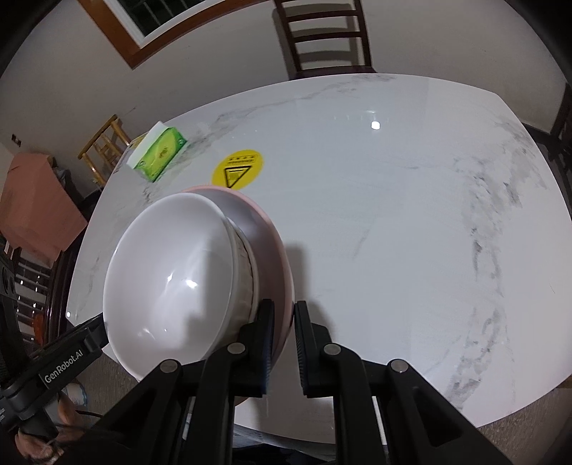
quick q: the point at column 240, row 308 farther from cam than the point at column 405, row 197? Answer in JSON.
Answer: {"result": false}
Between the point at column 154, row 126 and the point at column 335, row 223, which is nearer the lens? Answer in JSON.
Answer: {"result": "point at column 335, row 223"}
How far from the camera would you say the point at column 148, row 356 is (centimeters)? Answer in JSON.
Answer: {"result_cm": 11.7}
is the point at column 266, row 304 closer than 5 cm to the camera
Answer in JSON.
Answer: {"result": false}
Find the distance between the point at column 239, row 81 and the camera. (Unit: centimeters) Answer in JSON.
Answer: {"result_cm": 88.7}
How far from the point at column 335, row 223 is the point at column 405, row 197 (centimeters)? Answer in JSON.
Answer: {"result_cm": 10.2}
